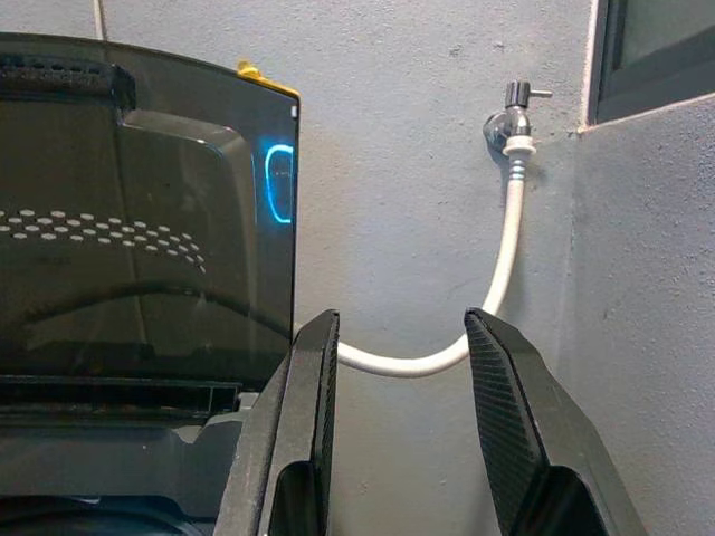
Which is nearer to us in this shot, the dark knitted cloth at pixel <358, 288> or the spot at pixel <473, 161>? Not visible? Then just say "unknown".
unknown
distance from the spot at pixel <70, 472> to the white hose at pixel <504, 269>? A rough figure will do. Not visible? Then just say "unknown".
44 centimetres
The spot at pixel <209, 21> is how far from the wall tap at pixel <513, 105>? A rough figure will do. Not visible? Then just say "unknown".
37 centimetres
